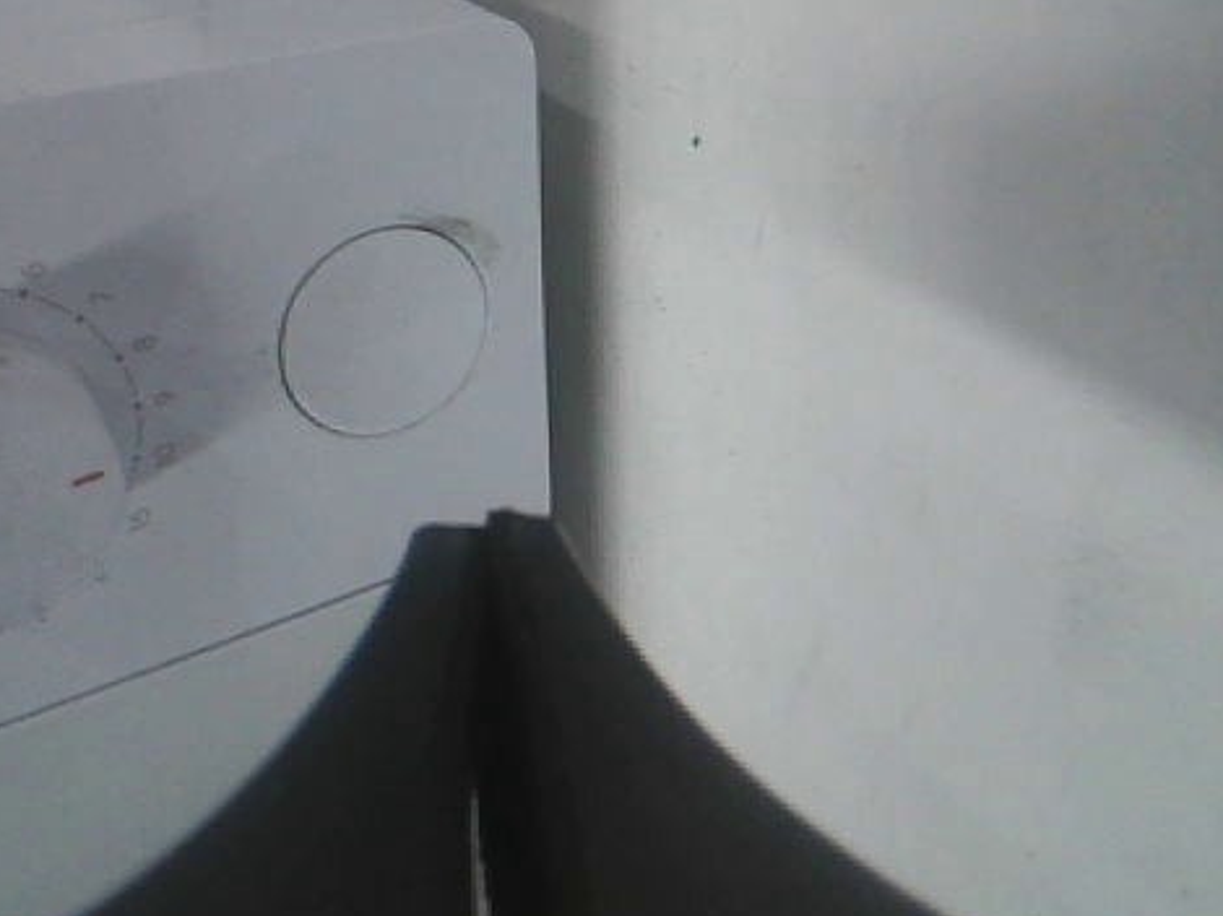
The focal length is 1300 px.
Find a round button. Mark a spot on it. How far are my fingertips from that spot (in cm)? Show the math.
Where the fingertips would meet: pixel (481, 614), depth: about 12.0 cm
Round button: pixel (383, 331), depth: about 20.5 cm
Ahead = object depth - fingertip depth = 20.5 - 12.0 = 8.5 cm
Right of the fingertips: about -1.5 cm
Down from the fingertips: about -2.3 cm
Distance = sqrt(ahead^2 + right^2 + down^2) = sqrt(8.5^2 + (-1.5)^2 + (-2.3)^2) = 8.9 cm
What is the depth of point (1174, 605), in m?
0.137
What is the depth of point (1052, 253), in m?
0.142
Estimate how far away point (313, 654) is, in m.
0.222
